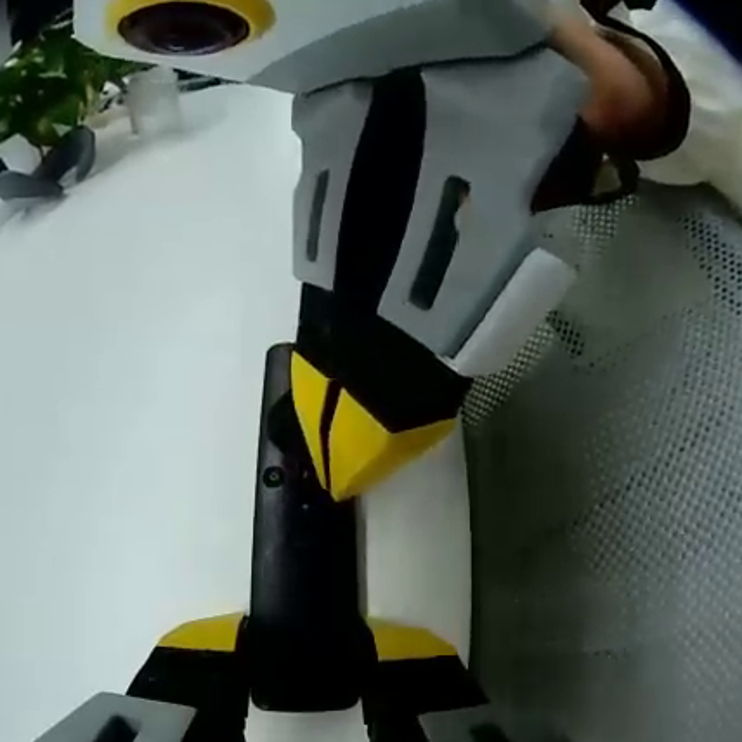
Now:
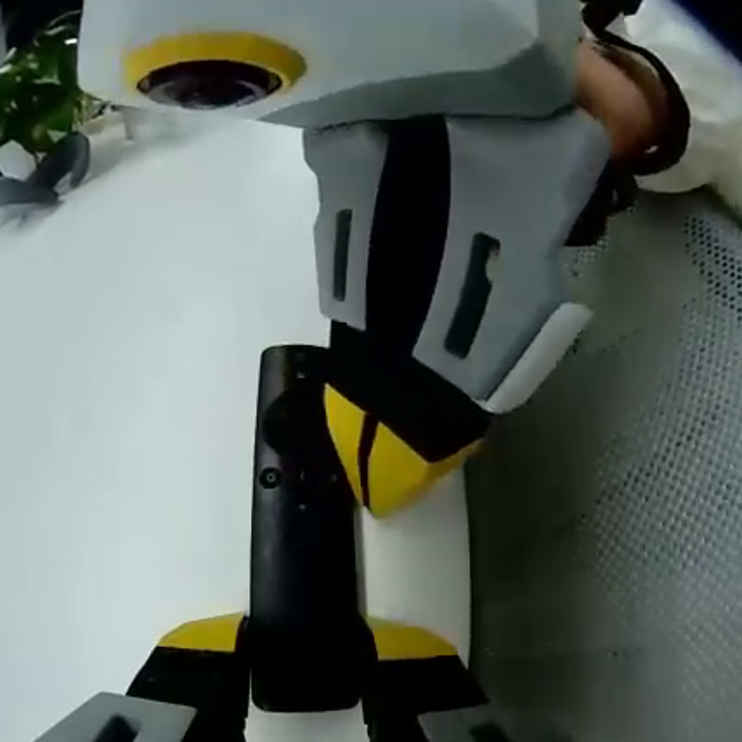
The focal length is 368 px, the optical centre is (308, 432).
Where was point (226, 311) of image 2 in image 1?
[230, 307]
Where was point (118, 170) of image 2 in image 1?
[124, 164]
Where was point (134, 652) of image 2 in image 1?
[135, 653]
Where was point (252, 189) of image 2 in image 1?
[257, 184]
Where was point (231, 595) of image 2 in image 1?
[231, 594]
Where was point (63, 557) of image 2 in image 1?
[65, 553]
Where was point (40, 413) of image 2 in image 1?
[43, 409]
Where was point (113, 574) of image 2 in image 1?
[115, 571]
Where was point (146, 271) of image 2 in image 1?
[150, 266]
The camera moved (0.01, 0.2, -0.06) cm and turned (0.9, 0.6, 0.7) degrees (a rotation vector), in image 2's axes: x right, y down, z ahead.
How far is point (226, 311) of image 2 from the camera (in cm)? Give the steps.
Match in image 1: (230, 307)
Lens distortion: too large to triangulate
Depth ≈ 20.5 cm
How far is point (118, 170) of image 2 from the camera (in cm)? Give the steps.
Match in image 1: (124, 164)
Lens distortion: too large to triangulate
Depth ≈ 37.1 cm
